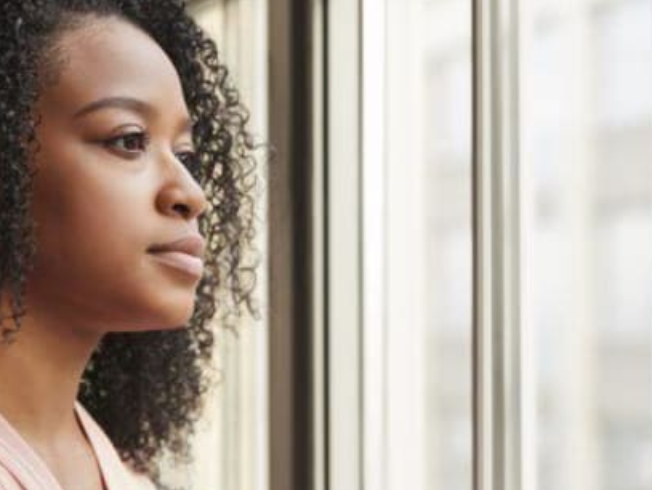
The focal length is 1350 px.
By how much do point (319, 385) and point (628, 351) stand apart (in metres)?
29.9

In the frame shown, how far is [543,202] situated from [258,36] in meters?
29.9

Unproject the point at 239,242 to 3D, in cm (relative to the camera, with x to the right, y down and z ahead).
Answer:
(-8, 0, 132)

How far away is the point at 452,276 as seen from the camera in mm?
29616

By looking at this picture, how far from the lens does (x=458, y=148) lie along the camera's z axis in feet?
90.0

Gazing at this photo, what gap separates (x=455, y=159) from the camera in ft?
93.8

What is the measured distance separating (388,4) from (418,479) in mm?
600

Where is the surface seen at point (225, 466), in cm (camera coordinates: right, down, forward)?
(-15, 34, 206)

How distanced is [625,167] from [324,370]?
29.8 metres

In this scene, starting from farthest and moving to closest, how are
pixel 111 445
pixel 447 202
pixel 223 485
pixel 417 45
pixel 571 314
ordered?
pixel 571 314
pixel 447 202
pixel 223 485
pixel 417 45
pixel 111 445

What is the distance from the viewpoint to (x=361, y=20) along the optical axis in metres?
1.62

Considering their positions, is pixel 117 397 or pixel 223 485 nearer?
pixel 117 397

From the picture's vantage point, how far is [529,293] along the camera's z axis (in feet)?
4.70

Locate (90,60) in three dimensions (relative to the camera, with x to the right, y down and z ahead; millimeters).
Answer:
(-181, -142, 1034)

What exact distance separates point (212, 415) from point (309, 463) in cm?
50

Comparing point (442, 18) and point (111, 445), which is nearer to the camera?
point (111, 445)

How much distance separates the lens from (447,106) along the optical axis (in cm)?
3005

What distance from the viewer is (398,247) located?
1.67 m

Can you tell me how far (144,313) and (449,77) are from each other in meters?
29.0

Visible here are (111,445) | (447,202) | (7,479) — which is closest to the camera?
(7,479)

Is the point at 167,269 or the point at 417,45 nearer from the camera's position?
the point at 167,269

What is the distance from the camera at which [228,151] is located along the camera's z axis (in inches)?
51.2

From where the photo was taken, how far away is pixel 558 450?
32.5 meters
